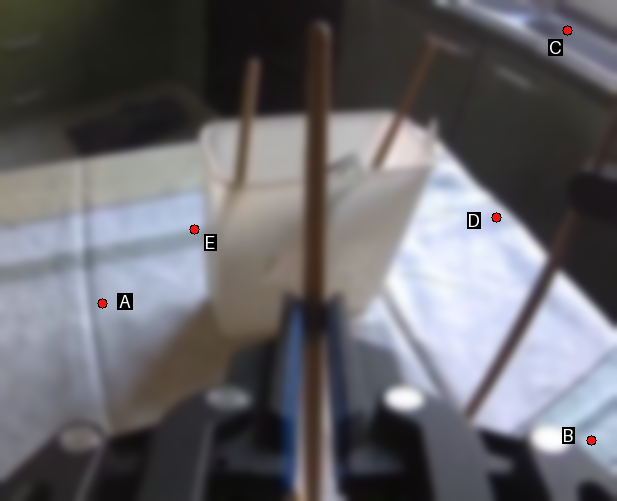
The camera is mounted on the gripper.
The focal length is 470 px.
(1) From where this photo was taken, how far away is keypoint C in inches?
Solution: 41.6 inches
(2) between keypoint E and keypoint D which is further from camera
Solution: Keypoint D
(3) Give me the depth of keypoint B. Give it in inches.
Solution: 12.8 inches
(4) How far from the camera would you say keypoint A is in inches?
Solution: 14.1 inches
